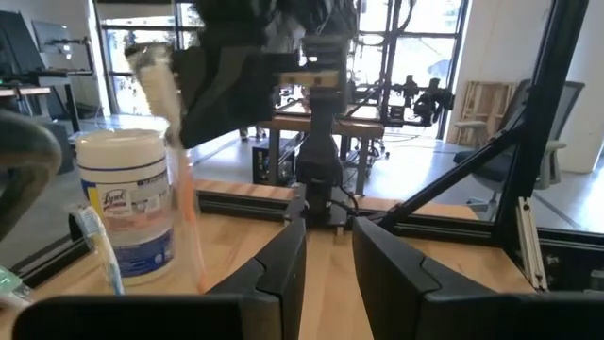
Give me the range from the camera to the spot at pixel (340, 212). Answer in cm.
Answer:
62.8
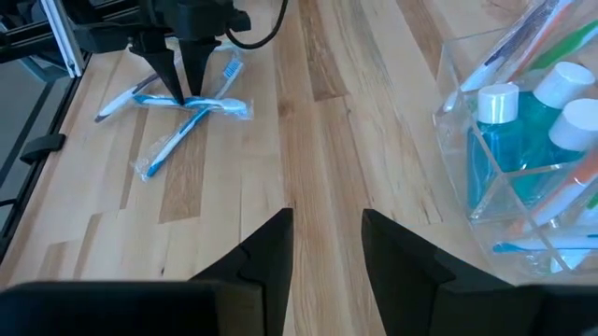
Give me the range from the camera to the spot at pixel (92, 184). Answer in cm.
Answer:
35.7
